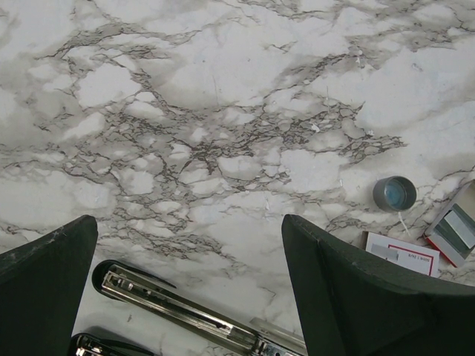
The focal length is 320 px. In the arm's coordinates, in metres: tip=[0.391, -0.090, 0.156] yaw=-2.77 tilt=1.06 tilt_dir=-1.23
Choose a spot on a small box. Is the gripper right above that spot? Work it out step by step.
Small box: at (466, 219)
Where the gripper would land: (186, 232)
Error right in the picture ≈ 0.259 m
Error up in the picture ≈ 0.012 m
Picture right, in the arm's axes = (cos(yaw), sin(yaw)) = (cos(-2.77), sin(-2.77)) = (-0.932, -0.363)
Picture up, in the arm's axes = (-sin(yaw), cos(yaw)) = (0.363, -0.932)
Move = error right · picture right + error up · picture up = 0.259 · (-0.932, -0.363) + 0.012 · (0.363, -0.932) = (-0.237, -0.105) m
Target = tip + move = (0.391, -0.090) + (-0.237, -0.105) = (0.154, -0.195) m
Length of the move = √((-0.237)² + (-0.105)²) = 0.259 m
Lined up (within 0.02 m)? 0.259 ≥ 0.02, so no
